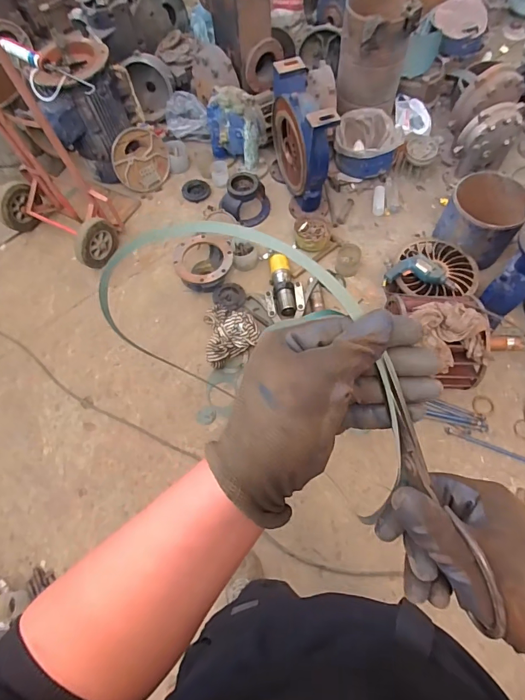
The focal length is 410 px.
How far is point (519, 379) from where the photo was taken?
151.3 cm

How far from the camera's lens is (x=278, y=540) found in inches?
52.33

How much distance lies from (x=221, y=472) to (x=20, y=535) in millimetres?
1497

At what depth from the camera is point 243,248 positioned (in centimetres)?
180.2

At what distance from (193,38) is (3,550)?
2.696 meters

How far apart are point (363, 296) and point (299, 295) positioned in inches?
12.09

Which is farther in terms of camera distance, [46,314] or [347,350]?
[46,314]

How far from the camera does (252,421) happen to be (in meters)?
0.249

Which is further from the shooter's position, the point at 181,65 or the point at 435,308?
the point at 181,65

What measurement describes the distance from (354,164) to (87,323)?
57.38 inches

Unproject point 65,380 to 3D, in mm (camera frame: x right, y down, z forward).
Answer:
(-788, 121, 1619)

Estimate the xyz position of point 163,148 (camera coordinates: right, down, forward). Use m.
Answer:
(-0.506, -1.032, 2.074)

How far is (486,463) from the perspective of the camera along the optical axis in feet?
4.612

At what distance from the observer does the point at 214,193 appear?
2.028 meters

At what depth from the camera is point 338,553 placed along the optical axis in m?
1.319

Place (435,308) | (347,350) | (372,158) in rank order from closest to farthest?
1. (347,350)
2. (435,308)
3. (372,158)

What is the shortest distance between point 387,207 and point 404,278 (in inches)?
19.15

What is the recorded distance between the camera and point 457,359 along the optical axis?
131.9 cm

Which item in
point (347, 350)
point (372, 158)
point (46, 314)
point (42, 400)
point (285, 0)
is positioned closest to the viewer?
point (347, 350)

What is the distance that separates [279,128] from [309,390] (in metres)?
1.897

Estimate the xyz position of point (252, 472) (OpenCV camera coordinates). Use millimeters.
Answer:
(-6, 74, 243)

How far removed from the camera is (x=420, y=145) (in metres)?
1.889
